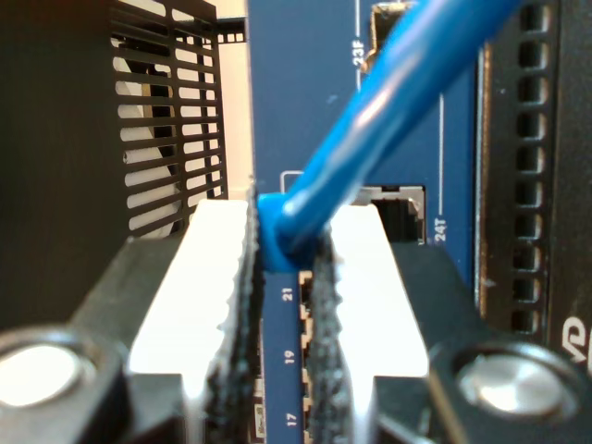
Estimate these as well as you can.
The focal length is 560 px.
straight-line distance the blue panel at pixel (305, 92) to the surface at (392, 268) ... 4cm
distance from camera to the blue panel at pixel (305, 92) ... 11cm
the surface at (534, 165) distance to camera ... 9cm
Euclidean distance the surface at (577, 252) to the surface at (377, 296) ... 4cm
